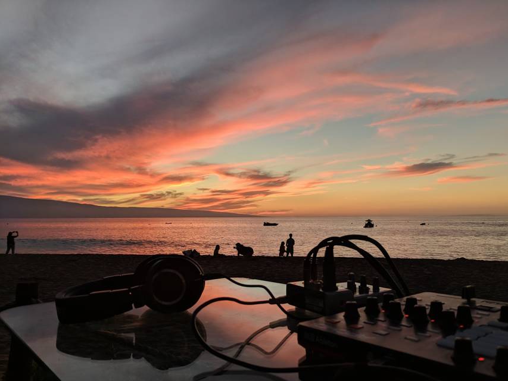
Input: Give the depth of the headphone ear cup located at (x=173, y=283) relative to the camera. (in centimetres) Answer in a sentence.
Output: The z-distance from the camera to the headphone ear cup located at (x=173, y=283) is 58.8 centimetres.
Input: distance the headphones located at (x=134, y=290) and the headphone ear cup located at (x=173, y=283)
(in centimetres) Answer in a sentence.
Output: The 3D distance between the headphones located at (x=134, y=290) and the headphone ear cup located at (x=173, y=283) comes to 4.9 centimetres.
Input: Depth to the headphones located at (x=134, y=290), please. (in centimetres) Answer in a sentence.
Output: The distance between the lens and the headphones located at (x=134, y=290) is 59.1 centimetres.
